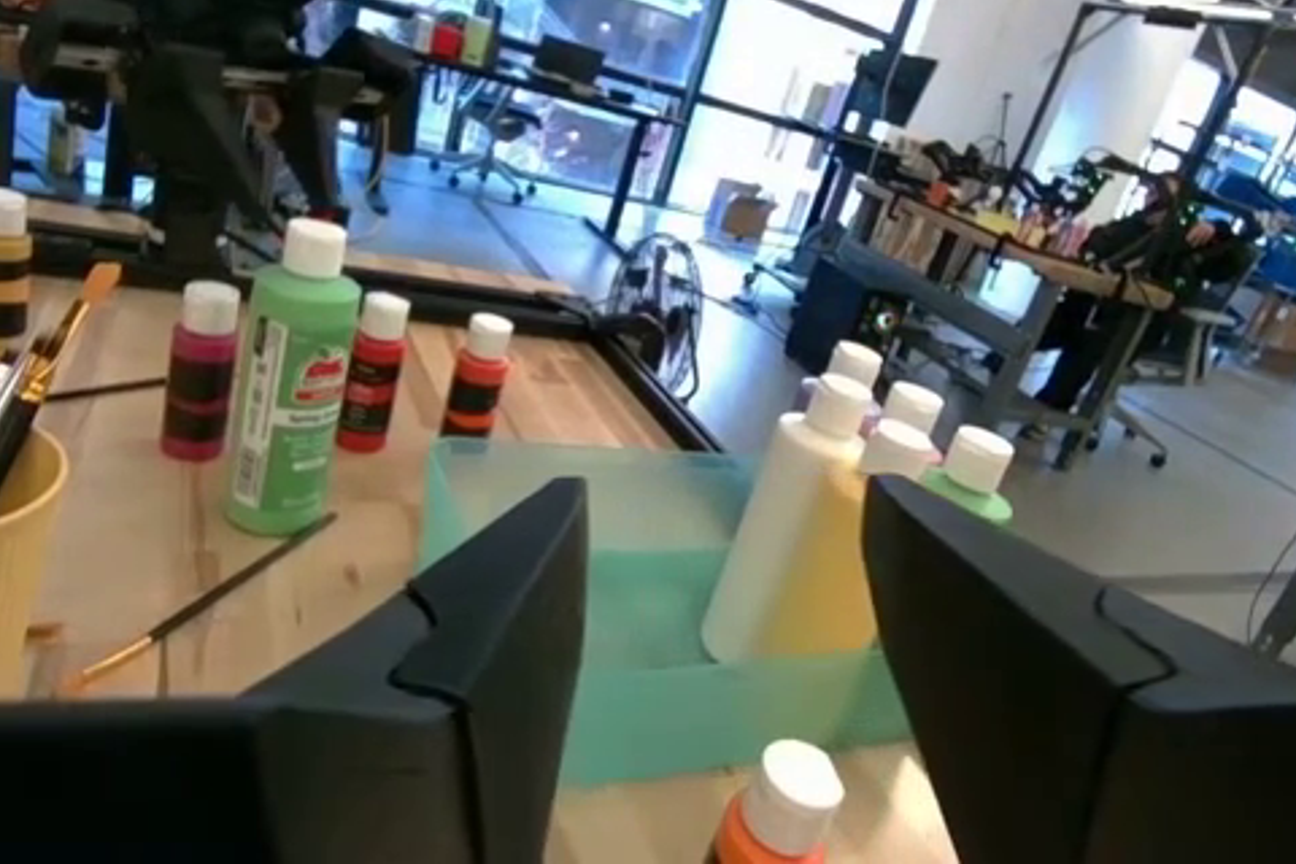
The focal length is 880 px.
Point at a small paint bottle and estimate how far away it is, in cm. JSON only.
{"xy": [376, 365], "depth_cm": 53.8}
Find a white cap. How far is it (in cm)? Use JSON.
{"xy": [795, 792], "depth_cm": 26.1}
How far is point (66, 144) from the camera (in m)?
2.664
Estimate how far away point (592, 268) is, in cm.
408.8
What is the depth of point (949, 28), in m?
5.001
